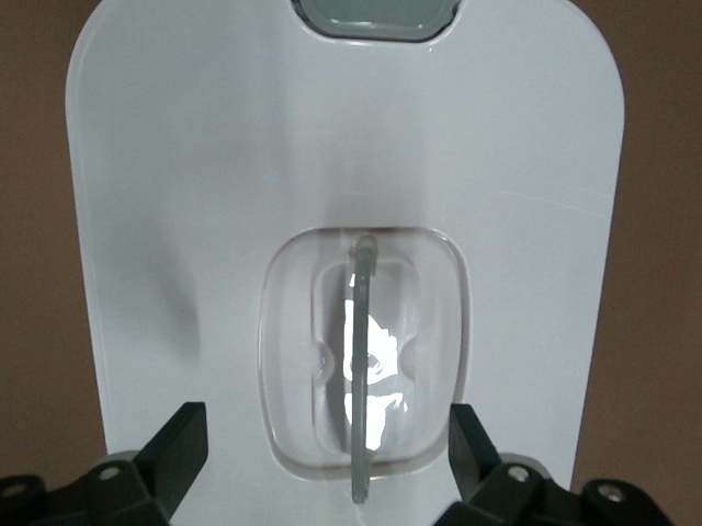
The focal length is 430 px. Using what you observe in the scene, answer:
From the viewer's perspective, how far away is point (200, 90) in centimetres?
16.0

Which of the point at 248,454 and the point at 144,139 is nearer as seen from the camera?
the point at 144,139

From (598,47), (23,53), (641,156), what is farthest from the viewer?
(641,156)

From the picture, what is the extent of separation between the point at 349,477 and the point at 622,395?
328mm

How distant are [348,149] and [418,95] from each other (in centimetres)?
3.6

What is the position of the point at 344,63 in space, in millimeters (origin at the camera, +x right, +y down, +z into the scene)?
(-4, -79, 164)

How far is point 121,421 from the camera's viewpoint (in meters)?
0.186

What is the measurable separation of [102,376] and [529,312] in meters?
0.195

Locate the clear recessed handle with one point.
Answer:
(362,374)

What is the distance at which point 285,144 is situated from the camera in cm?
16.9

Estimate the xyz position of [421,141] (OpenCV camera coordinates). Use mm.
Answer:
(28, -52, 177)

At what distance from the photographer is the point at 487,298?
19.9 cm

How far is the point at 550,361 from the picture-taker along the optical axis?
21.1 centimetres

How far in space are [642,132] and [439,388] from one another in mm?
240

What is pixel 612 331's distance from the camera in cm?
37.8

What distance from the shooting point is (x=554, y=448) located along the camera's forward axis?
224mm

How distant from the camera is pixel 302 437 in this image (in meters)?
0.202

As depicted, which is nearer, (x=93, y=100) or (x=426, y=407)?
(x=93, y=100)
